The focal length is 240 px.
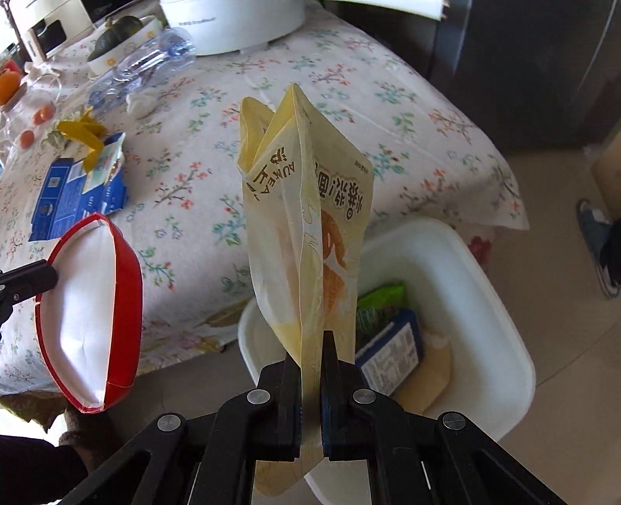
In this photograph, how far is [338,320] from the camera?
0.382 feet

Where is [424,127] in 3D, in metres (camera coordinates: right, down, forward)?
(0.109, -0.123, 0.213)

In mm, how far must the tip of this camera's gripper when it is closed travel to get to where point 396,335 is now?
217

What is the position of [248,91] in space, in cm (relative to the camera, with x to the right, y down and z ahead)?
(-7.1, -19.4, 26.2)

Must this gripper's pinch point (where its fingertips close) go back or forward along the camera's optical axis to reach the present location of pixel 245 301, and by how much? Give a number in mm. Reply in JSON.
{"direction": "forward", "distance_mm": 87}

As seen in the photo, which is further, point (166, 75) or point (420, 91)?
point (166, 75)

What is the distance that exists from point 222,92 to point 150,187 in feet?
0.48

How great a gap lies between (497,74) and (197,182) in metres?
0.54

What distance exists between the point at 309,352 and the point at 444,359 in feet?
1.00

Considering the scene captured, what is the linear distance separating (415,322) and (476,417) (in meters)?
0.15

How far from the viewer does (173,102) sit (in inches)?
10.90

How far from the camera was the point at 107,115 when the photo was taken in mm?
299

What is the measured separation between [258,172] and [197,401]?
489 mm

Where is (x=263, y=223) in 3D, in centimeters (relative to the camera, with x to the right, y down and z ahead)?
(-1.9, -1.4, 10.7)

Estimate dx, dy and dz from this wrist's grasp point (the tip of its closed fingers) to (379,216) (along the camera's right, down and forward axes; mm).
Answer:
(52, -68, 68)

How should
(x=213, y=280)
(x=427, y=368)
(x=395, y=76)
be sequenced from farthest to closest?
(x=427, y=368)
(x=395, y=76)
(x=213, y=280)

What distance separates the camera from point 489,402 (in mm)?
204

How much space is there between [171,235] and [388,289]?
26.7 centimetres

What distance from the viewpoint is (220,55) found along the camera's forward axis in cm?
30.8

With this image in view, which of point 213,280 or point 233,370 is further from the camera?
point 233,370

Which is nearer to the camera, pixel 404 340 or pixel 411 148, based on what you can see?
pixel 411 148

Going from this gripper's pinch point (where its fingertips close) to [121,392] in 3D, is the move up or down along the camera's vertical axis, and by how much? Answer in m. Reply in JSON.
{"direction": "down", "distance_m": 0.026}

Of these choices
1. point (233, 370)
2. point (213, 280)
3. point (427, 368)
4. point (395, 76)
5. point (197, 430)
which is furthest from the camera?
point (233, 370)

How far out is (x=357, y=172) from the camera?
118mm

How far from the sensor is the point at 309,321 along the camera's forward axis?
9.4 centimetres

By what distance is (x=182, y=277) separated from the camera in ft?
0.64

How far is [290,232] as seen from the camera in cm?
10.2
